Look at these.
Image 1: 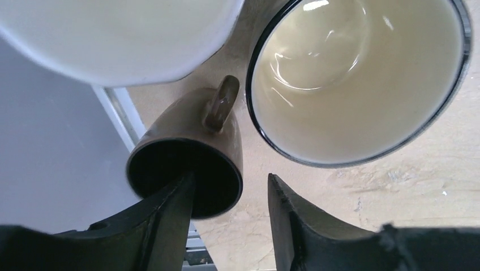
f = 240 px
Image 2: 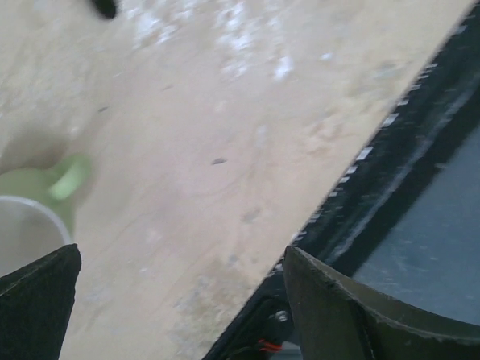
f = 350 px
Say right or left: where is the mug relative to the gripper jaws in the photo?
Left.
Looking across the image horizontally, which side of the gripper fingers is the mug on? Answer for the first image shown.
Right.
